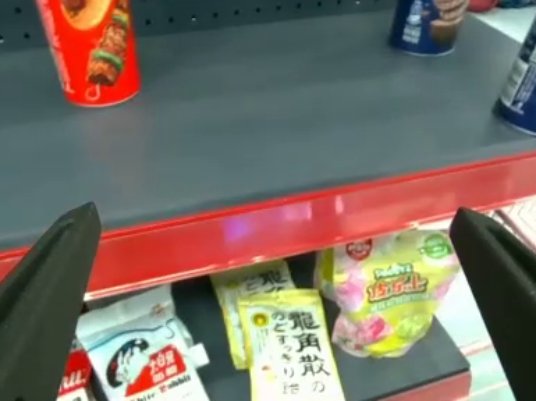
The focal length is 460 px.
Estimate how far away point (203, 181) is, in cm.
30.7
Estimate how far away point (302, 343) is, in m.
0.669
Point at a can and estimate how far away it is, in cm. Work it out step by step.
Position in the image: (82, 9)
Opposite edges: (50, 47), (134, 35)
Size in the image = sqrt((134 - 50)**2 + (47 - 35)**2) = 85 px
Real size ~ 6.6 cm
Distance = focal length * real size / size in the image = 460 * 6.6 / 85 = 35.7 cm
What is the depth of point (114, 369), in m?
0.611
